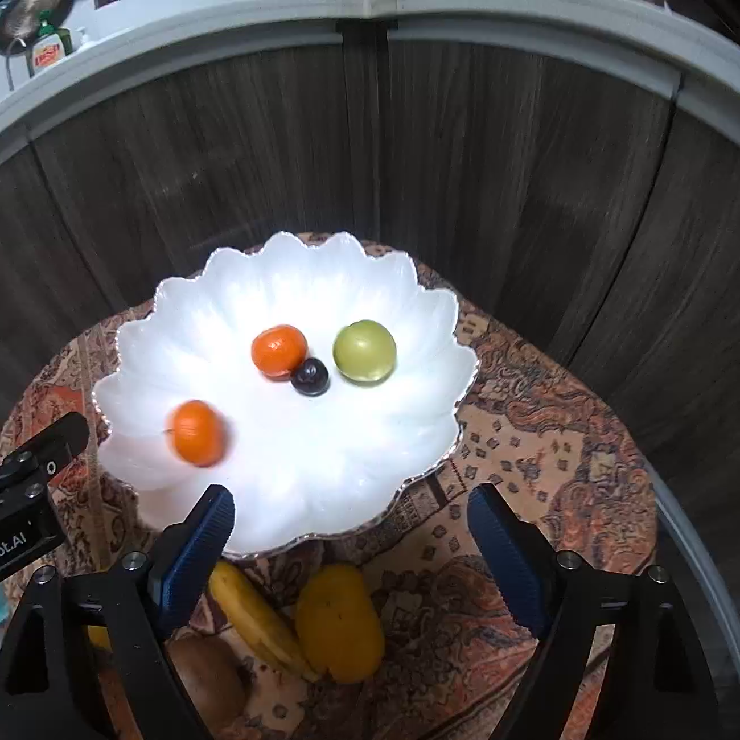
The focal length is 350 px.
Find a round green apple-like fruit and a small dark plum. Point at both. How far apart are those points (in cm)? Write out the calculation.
Round green apple-like fruit: at (365, 345), depth ≈ 25.4 cm
Small dark plum: at (311, 376), depth ≈ 26.7 cm
Gap in the image plane ≈ 4.6 cm
Depth gap = 26.7 − 25.4 = 1.3 cm
Distance = √(gap in the image plane² + depth gap²) = √(4.6² + 1.3²) = 4.8 cm
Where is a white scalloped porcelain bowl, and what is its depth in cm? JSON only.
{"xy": [324, 466], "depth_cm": 24.9}
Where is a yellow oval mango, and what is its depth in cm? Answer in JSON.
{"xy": [337, 623], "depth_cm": 16.4}
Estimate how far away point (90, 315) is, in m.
0.394
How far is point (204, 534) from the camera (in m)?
0.088
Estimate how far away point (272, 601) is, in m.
0.198
